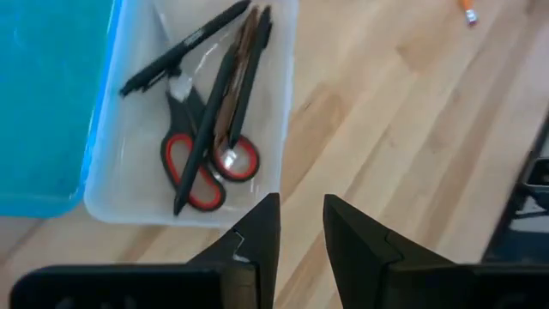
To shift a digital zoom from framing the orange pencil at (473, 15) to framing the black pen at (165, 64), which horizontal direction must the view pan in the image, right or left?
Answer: left
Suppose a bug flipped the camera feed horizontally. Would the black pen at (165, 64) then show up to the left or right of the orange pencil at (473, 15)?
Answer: right
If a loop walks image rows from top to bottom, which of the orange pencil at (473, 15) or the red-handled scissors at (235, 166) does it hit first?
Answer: the orange pencil
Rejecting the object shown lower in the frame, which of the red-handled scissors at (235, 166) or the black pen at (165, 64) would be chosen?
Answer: the black pen
